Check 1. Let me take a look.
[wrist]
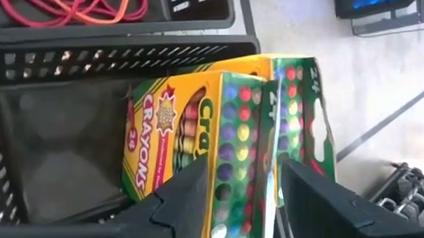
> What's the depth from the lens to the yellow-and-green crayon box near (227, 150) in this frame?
10.7 centimeters.
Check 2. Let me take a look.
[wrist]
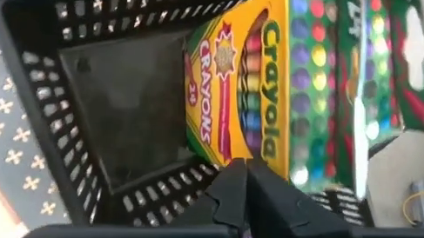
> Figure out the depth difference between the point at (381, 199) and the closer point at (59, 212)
163.5 centimeters.
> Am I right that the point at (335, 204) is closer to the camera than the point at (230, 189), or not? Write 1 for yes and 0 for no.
0
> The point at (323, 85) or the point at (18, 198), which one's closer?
The point at (323, 85).
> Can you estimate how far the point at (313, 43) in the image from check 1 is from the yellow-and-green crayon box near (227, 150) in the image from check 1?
200.3 centimeters.
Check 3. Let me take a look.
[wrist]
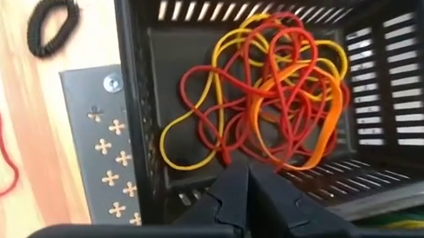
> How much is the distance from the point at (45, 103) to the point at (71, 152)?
4.8 centimeters.
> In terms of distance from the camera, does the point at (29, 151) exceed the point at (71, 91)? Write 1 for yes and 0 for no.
1
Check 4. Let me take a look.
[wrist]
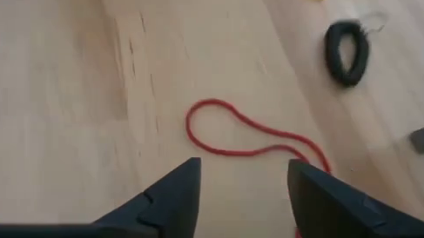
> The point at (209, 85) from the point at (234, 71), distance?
2.0 centimeters.
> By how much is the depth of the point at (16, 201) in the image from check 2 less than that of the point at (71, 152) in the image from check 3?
11.1 centimeters.
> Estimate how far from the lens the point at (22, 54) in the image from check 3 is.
24.6 centimeters.
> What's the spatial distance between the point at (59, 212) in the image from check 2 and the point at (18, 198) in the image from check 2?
2.0 centimeters.
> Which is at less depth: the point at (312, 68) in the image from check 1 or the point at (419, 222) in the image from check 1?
The point at (312, 68) in the image from check 1.
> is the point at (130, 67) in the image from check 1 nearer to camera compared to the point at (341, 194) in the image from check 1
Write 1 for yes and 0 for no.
0
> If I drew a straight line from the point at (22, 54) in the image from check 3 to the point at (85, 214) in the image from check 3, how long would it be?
15.0 centimeters.
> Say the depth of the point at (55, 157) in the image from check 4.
13.7 centimeters.
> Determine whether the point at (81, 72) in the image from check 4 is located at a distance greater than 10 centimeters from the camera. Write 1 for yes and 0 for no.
1
